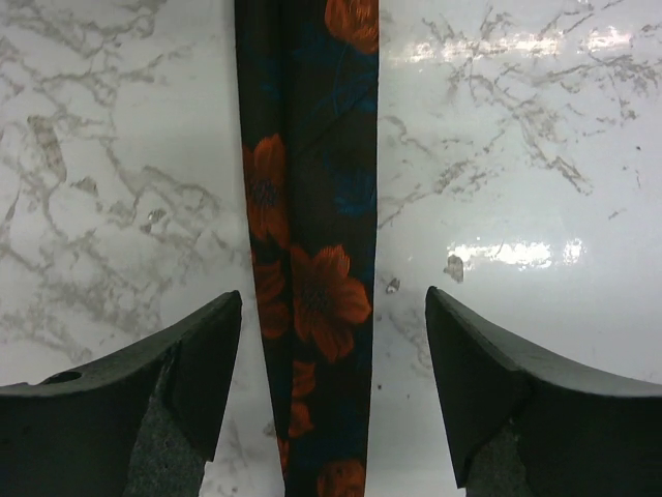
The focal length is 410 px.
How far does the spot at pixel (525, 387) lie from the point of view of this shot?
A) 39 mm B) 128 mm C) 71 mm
C
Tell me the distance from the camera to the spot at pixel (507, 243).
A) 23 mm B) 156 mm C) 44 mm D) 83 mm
B
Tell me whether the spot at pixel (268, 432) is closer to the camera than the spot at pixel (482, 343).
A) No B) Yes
A
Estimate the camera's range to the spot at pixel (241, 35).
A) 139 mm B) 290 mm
A
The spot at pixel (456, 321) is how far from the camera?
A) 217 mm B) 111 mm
B
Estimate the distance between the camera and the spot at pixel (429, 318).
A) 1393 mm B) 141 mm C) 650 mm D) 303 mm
B
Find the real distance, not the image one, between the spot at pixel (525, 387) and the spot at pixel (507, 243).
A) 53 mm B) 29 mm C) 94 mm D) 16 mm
C
